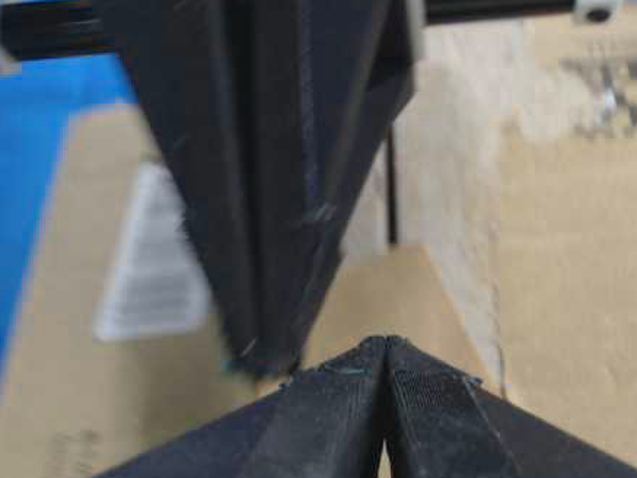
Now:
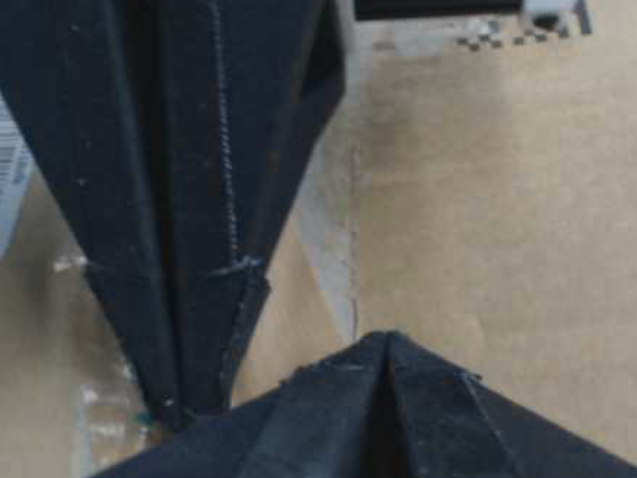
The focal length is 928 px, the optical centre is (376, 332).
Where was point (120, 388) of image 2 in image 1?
hidden
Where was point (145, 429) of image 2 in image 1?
out of view
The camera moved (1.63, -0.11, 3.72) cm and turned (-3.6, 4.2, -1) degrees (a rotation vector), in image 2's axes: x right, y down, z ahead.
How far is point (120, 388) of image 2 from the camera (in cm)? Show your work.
Match in image 1: hidden, so can't triangulate
Depth by eye: about 14.1 cm
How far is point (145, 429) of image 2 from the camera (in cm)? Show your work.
Match in image 1: out of view, so can't triangulate
Depth by eye: about 13.7 cm
